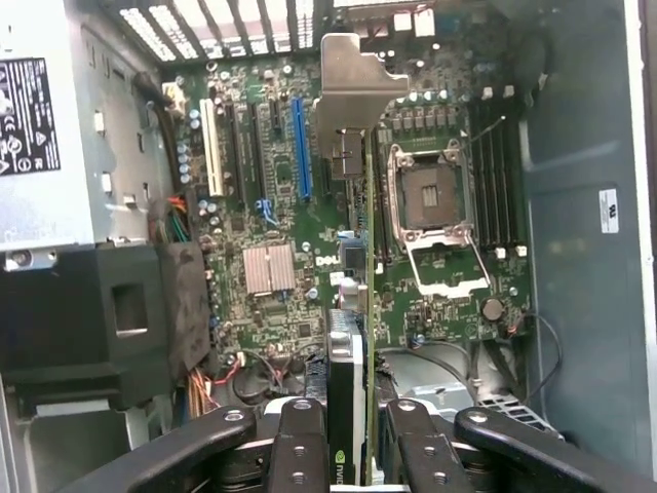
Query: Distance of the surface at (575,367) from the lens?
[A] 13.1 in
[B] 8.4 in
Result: A
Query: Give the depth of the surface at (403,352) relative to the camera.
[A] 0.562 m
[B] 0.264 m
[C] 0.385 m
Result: C
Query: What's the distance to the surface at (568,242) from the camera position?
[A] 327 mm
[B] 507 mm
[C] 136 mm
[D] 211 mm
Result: A
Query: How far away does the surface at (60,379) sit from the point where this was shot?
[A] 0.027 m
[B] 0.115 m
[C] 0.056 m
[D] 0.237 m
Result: D
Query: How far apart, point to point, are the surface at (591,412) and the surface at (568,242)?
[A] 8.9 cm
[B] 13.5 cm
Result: B
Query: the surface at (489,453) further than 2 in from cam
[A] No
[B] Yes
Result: B
